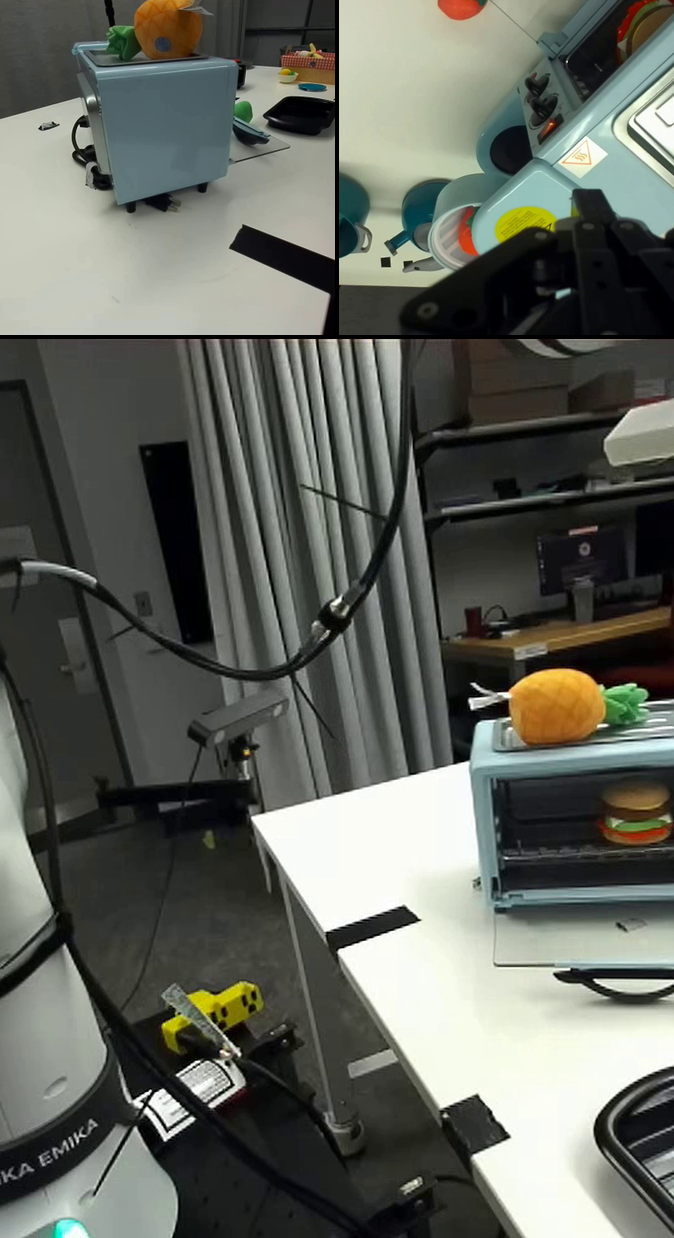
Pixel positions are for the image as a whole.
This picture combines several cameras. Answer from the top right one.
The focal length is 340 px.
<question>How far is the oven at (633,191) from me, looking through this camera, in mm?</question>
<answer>327</answer>
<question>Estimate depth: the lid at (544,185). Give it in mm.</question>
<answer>310</answer>
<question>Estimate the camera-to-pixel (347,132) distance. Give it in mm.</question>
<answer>511</answer>
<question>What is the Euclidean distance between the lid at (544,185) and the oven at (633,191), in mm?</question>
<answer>91</answer>
